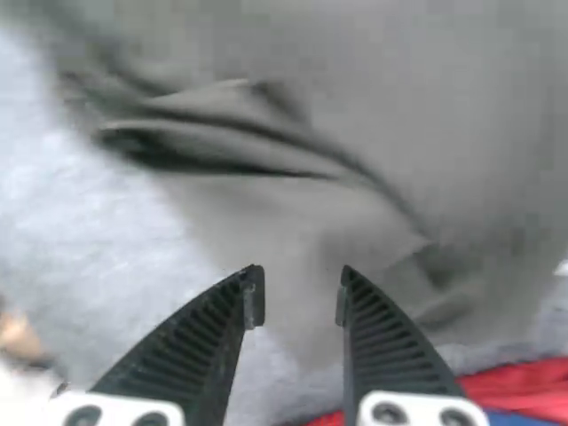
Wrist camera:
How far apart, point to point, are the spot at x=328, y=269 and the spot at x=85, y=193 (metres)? About 0.105 metres, straight-line.
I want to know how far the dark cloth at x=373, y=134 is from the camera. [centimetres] Roughly 14.4 centimetres from the viewpoint.
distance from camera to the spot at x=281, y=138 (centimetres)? Estimated at 14.7 centimetres.
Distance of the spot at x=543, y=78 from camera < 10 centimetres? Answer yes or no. No
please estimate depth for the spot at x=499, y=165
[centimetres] Approximately 14.7 centimetres.
